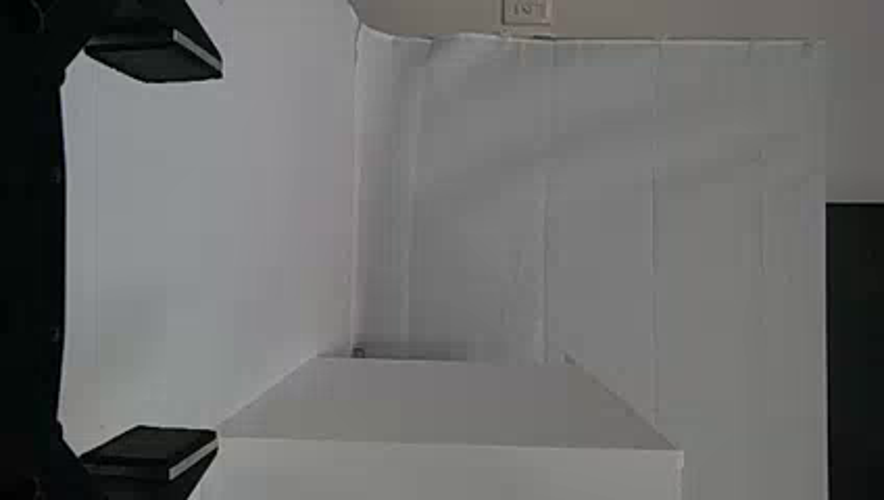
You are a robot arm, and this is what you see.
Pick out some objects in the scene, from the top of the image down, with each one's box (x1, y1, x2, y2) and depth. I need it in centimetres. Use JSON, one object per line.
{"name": "white folding panel", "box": [357, 29, 826, 500], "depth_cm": 95.1}
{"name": "black panel", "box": [828, 204, 884, 500], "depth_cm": 96.3}

